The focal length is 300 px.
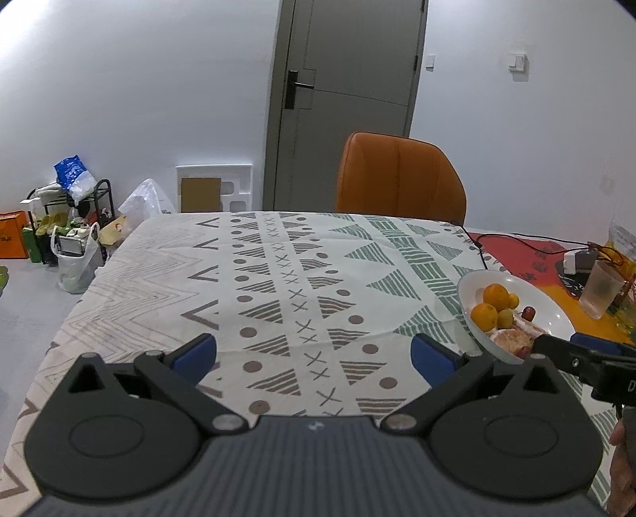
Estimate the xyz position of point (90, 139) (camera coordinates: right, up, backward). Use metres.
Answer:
(-1.377, 0.769, -1.296)

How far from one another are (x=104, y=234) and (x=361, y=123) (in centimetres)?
166.1

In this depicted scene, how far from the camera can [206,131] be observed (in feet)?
4.87

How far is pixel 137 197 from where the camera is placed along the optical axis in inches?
54.23

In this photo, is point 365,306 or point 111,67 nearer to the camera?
point 365,306

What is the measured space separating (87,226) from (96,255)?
173mm

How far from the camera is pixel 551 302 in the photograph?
354 mm

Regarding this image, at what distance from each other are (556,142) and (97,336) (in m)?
1.28

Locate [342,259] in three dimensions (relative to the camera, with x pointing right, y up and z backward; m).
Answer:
(0.041, 0.009, -0.454)

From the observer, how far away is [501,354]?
273 mm

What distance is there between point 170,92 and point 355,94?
1074 mm

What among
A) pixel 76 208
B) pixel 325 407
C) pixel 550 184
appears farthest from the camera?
pixel 76 208

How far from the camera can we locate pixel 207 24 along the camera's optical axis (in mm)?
1135

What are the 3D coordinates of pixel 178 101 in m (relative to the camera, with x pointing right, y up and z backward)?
(-0.771, 0.923, -1.348)

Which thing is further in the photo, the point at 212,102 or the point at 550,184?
the point at 212,102

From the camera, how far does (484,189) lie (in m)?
1.13

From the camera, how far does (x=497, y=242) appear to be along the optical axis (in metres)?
0.63

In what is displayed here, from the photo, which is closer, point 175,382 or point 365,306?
point 175,382

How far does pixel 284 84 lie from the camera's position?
1.43m

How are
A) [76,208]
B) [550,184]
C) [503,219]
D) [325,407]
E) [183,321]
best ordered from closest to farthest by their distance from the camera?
1. [325,407]
2. [183,321]
3. [550,184]
4. [503,219]
5. [76,208]

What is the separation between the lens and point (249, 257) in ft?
1.42

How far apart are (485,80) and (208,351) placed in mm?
1490

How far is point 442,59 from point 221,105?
1.28 meters
